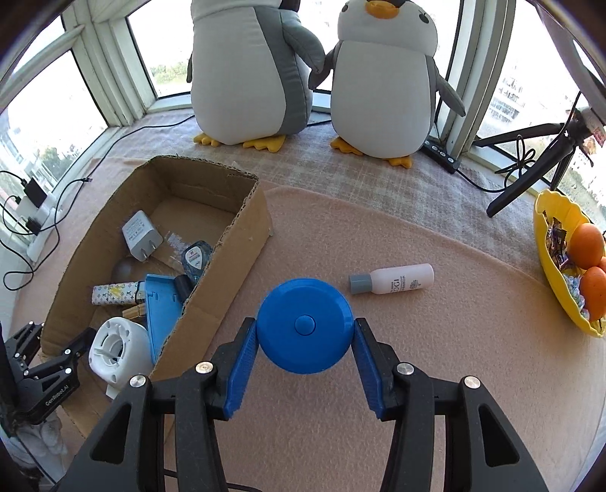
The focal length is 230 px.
The white bottle at (394, 280) measures 0.8 inches across.
From the round blue disc at (303, 303) to the white bottle at (394, 280) it is 3.7 inches.
